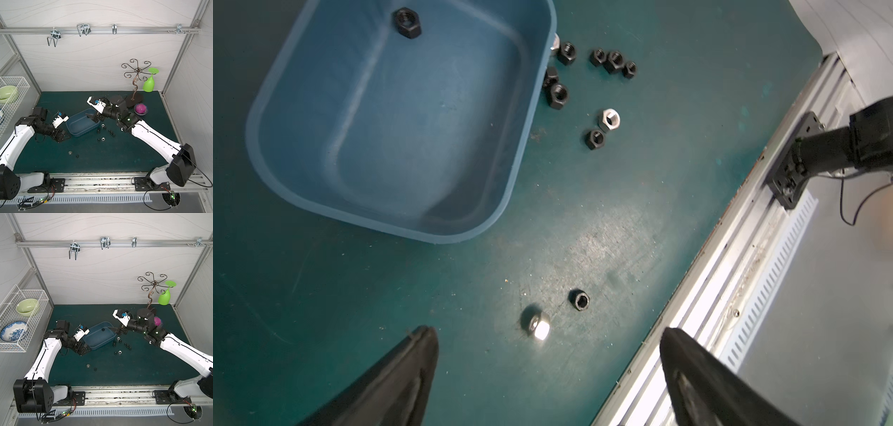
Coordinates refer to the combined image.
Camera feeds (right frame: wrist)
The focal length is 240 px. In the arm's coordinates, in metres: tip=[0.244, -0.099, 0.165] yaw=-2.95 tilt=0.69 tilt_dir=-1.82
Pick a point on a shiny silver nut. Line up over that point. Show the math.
Shiny silver nut: at (535, 323)
Where the gripper would land: (498, 282)
Gap right in the image ≈ 0.038 m
Gap up in the image ≈ -0.040 m
Image right, in the arm's axes = (cos(yaw), sin(yaw)) = (cos(-2.95), sin(-2.95)) = (-0.982, -0.190)
Image up, in the arm's axes = (-sin(yaw), cos(yaw)) = (0.190, -0.982)
Move = gap right * image right + gap up * image up = 0.038 * (-0.982, -0.190) + (-0.040) * (0.190, -0.982) = (-0.045, 0.032) m
Goal = tip + move = (0.244, -0.099) + (-0.045, 0.032) = (0.199, -0.067) m
Distance to move = sqrt((-0.045)^2 + 0.032^2) = 0.055 m
Lined up to begin with (within 0.02 m)? 0.055 >= 0.02, so no
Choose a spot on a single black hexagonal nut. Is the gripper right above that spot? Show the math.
Single black hexagonal nut: at (406, 22)
Where the gripper would land: (498, 282)
Gap right in the image ≈ -0.095 m
Gap up in the image ≈ 0.236 m
Image right, in the arm's axes = (cos(yaw), sin(yaw)) = (cos(-2.95), sin(-2.95)) = (-0.982, -0.190)
Image up, in the arm's axes = (-sin(yaw), cos(yaw)) = (0.190, -0.982)
Move = gap right * image right + gap up * image up = -0.095 * (-0.982, -0.190) + 0.236 * (0.190, -0.982) = (0.138, -0.214) m
Goal = tip + move = (0.244, -0.099) + (0.138, -0.214) = (0.382, -0.313) m
Distance to move = sqrt(0.138^2 + (-0.214)^2) = 0.255 m
Lined up (within 0.02 m)? 0.255 >= 0.02, so no
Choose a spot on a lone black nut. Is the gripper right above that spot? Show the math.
Lone black nut: at (578, 299)
Where the gripper would land: (498, 282)
Gap right in the image ≈ 0.088 m
Gap up in the image ≈ -0.021 m
Image right, in the arm's axes = (cos(yaw), sin(yaw)) = (cos(-2.95), sin(-2.95)) = (-0.982, -0.190)
Image up, in the arm's axes = (-sin(yaw), cos(yaw)) = (0.190, -0.982)
Move = gap right * image right + gap up * image up = 0.088 * (-0.982, -0.190) + (-0.021) * (0.190, -0.982) = (-0.090, 0.004) m
Goal = tip + move = (0.244, -0.099) + (-0.090, 0.004) = (0.154, -0.095) m
Distance to move = sqrt((-0.090)^2 + 0.004^2) = 0.090 m
Lined up (within 0.02 m)? 0.090 >= 0.02, so no
